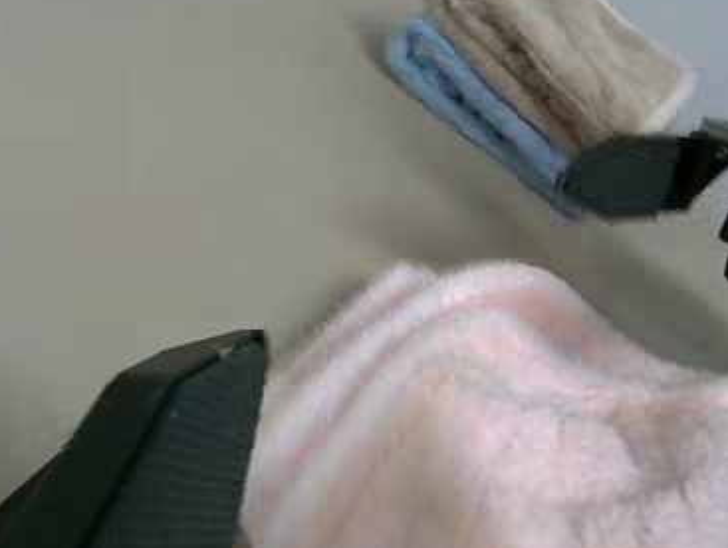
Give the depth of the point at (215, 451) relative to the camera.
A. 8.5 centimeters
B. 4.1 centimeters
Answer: A.
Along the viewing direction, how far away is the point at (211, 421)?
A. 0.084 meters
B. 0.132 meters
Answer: A.
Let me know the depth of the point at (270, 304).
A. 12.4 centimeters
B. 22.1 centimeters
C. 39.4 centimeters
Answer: B.
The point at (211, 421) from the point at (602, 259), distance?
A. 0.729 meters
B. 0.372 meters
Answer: B.
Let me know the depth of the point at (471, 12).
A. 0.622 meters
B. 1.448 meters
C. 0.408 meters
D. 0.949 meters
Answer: C.
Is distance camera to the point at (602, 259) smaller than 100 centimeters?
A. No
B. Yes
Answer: B.
